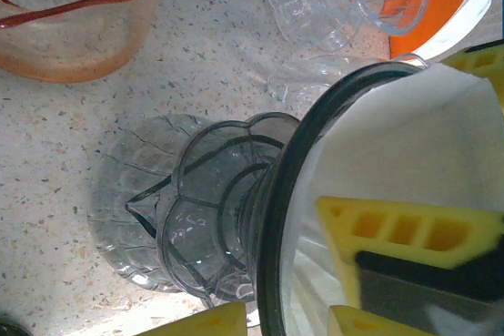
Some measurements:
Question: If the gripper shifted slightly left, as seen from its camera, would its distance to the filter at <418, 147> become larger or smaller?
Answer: larger

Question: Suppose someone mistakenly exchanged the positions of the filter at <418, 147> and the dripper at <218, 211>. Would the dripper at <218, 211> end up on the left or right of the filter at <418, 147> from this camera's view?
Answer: right

